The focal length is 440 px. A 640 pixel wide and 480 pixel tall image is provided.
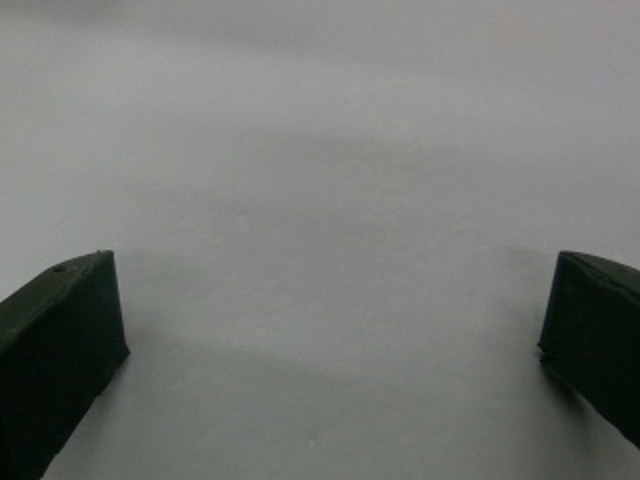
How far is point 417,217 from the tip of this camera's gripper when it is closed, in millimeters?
28

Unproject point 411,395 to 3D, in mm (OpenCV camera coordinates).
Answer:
(20, 35, 100)

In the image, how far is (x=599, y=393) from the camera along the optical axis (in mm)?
77

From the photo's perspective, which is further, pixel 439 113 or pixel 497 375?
pixel 439 113

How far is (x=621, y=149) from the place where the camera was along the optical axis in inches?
5.27

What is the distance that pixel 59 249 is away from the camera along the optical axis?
4.35 inches

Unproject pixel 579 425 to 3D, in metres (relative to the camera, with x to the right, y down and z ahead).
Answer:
(0.049, 0.035, 0.085)

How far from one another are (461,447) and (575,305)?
3.9 cm

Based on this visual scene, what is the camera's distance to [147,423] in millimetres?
84

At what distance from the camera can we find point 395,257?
11.5 centimetres

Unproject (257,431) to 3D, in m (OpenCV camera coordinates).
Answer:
(-0.014, 0.042, 0.094)

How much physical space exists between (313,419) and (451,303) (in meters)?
0.044

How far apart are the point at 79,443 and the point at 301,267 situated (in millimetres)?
61

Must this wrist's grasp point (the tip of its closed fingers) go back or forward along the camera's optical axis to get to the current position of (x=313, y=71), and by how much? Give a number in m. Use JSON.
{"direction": "forward", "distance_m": 0.029}

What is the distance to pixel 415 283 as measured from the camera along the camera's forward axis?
11.2cm

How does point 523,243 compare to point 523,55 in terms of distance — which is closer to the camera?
point 523,243

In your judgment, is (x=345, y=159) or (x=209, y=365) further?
(x=345, y=159)

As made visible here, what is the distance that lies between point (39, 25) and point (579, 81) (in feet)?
0.598

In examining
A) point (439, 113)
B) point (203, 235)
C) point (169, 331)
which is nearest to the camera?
point (169, 331)

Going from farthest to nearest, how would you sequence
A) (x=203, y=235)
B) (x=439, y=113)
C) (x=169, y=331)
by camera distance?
(x=439, y=113)
(x=203, y=235)
(x=169, y=331)

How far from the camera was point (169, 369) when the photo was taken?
85 millimetres

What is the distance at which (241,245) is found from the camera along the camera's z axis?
11.4cm

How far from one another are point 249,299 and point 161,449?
0.125 feet

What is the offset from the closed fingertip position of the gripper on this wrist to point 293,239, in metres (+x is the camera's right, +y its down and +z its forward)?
(-0.010, -0.007, 0.003)

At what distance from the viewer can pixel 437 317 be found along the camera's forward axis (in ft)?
0.354

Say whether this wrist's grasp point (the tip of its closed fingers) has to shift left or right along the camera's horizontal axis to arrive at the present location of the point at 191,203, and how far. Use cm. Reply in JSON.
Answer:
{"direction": "left", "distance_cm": 3.8}

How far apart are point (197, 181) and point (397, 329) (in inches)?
2.66
